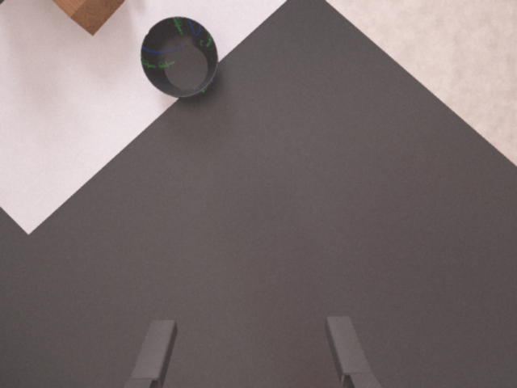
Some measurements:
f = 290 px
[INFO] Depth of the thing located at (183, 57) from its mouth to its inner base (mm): 35 mm
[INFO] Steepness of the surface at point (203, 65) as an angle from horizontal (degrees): 2°
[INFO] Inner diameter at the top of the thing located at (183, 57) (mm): 89 mm
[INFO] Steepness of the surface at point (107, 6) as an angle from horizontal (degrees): 90°
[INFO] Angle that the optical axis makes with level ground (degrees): 84°
